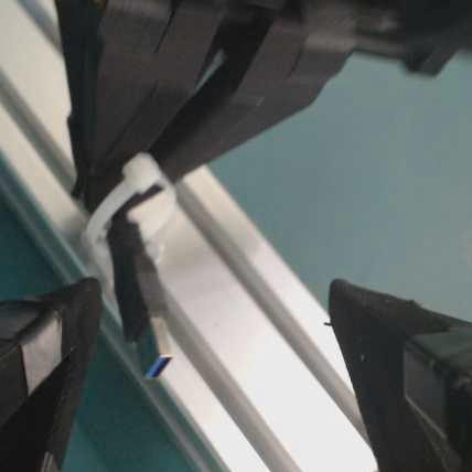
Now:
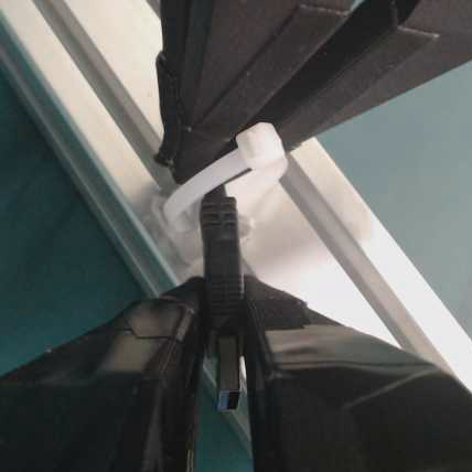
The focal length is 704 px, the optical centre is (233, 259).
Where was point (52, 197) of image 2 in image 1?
[3, 236]
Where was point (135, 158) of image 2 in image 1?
[65, 200]
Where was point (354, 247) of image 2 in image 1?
[244, 260]
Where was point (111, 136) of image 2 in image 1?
[47, 183]
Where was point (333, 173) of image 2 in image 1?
[225, 204]
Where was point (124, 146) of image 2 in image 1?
[56, 191]
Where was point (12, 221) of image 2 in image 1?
out of view
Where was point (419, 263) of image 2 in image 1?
[308, 273]
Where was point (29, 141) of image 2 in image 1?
out of view
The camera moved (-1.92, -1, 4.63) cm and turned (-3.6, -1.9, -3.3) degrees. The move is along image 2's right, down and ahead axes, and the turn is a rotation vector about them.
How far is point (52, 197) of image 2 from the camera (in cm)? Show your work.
In image 1: (3, 236)
Lens distortion: small
Corrected for the turn = (3, 236) rotated by (3.6, 1.9, 3.3) degrees = (31, 180)
Disparity in x = 31 - 52 = -21 px
Pixels from centre = 31 - 233 = -202 px
Depth = (focal length * move right - pixels from centre * move ahead) / disparity = (704 * (-1.92) - (-202) * 4.63) / (-21) = (-1351.68 - (-935.26)) / (-21) = -416.42 / (-21) = 19.8 cm
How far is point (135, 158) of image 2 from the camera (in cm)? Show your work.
In image 1: (65, 200)
Lens distortion: small
Corrected for the turn = (65, 200) rotated by (3.6, 1.9, 3.3) degrees = (93, 147)
Disparity in x = 93 - 135 = -42 px
Pixels from centre = 93 - 233 = -140 px
Depth = (focal length * move right - pixels from centre * move ahead) / disparity = (704 * (-1.92) - (-140) * 4.63) / (-42) = (-1351.68 - (-648.2)) / (-42) = -703.48 / (-42) = 16.7 cm
